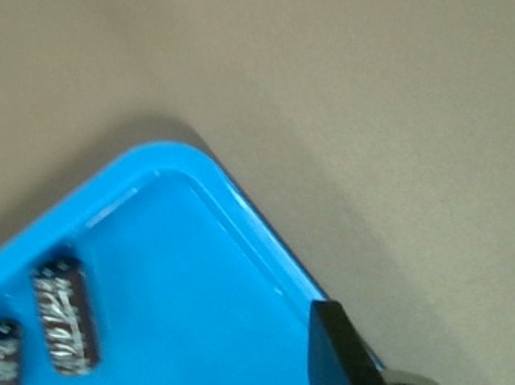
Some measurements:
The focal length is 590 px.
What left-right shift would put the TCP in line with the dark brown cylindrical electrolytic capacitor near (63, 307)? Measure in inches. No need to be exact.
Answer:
2 in to the left.
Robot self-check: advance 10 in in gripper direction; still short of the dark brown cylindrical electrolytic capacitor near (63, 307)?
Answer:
No.
